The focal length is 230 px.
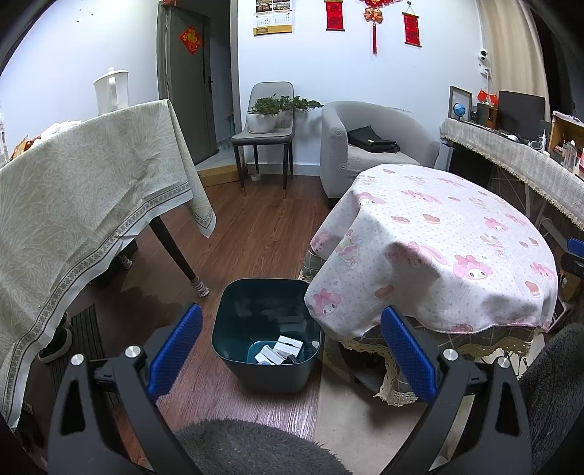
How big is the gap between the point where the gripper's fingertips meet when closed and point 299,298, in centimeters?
44.8

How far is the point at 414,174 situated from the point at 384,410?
65.1 centimetres

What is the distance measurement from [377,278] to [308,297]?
0.524 ft

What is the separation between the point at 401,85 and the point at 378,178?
60.62 inches

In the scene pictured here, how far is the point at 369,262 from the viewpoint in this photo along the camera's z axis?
0.302m

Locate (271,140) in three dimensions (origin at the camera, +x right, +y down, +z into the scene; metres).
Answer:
(-0.120, -0.638, 1.310)

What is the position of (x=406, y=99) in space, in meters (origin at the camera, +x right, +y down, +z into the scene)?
(0.916, -1.129, 1.337)

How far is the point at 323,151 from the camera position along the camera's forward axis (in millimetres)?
1337

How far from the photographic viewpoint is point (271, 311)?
61.6 cm

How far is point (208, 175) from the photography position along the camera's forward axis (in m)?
1.791

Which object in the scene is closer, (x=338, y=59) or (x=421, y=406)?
(x=421, y=406)

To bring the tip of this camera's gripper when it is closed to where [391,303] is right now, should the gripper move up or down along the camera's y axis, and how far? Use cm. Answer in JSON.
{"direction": "down", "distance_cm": 5.9}

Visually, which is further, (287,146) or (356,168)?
(287,146)

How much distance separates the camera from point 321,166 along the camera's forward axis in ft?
4.577

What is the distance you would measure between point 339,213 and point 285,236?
747mm

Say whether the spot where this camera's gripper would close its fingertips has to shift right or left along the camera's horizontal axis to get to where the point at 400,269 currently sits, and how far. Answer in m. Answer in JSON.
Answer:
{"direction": "right", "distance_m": 0.149}

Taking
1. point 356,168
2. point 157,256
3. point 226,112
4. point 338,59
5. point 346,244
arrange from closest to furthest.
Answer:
point 346,244, point 157,256, point 356,168, point 338,59, point 226,112

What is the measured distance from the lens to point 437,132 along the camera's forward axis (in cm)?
142.1

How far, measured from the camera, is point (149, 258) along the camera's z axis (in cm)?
103.7

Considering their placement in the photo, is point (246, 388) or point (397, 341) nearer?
point (397, 341)

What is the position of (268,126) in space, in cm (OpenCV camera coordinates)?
(-15.3, -78.6, 138.5)

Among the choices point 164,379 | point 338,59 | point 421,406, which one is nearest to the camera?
point 164,379

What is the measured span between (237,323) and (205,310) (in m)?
0.278

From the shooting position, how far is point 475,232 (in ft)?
0.897

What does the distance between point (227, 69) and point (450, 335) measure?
11.757ft

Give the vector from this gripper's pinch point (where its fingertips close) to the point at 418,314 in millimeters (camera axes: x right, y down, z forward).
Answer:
(168, 60, 117)

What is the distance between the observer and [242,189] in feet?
5.087
